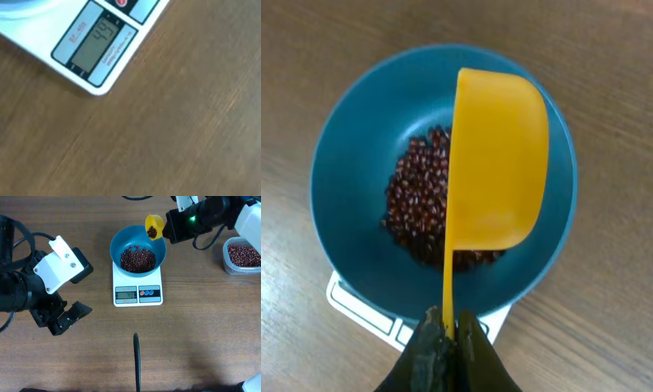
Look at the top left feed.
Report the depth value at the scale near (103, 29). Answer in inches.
Roughly 14.9 in.
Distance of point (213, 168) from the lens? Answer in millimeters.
Roughly 374 mm.
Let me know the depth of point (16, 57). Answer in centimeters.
Roughly 39.2 cm.
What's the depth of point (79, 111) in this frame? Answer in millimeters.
Roughly 383 mm.
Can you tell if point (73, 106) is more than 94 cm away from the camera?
No.
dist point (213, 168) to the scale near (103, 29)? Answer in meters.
Roughly 0.166 m.
